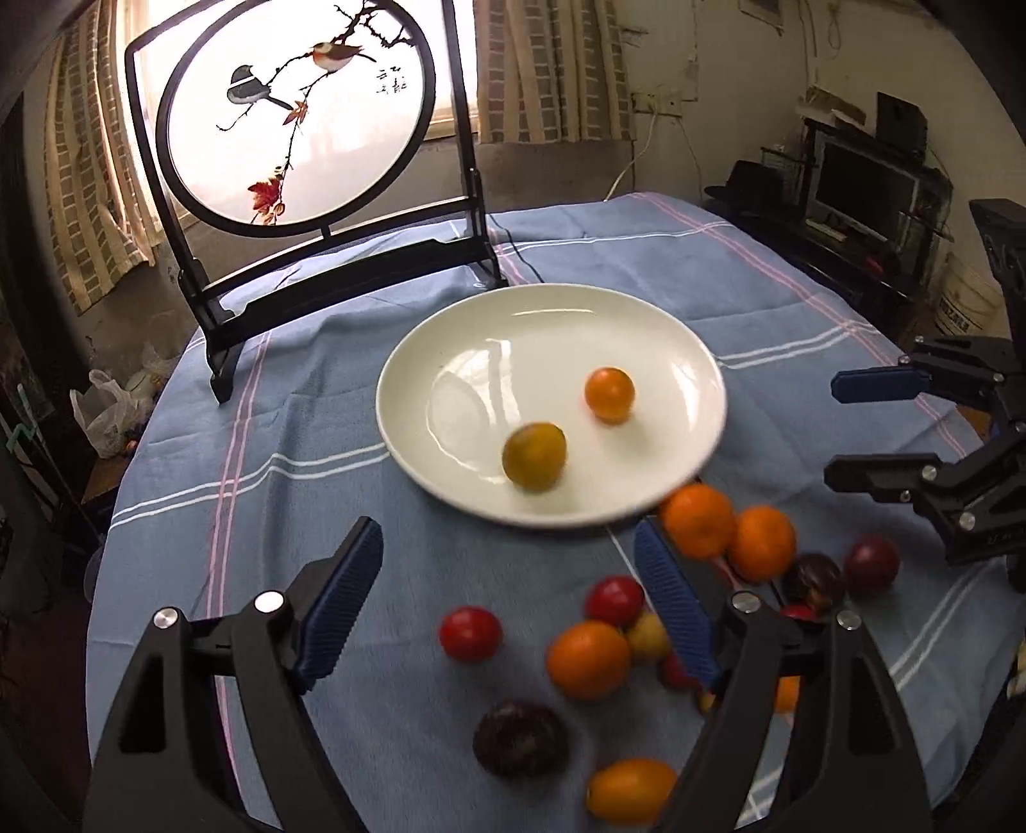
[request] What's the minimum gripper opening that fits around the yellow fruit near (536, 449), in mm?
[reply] about 37 mm
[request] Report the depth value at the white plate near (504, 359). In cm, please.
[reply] about 33.3 cm
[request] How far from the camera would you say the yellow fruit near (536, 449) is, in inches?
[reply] about 8.8 in
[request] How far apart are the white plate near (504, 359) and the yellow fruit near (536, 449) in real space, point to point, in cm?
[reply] about 13.2 cm
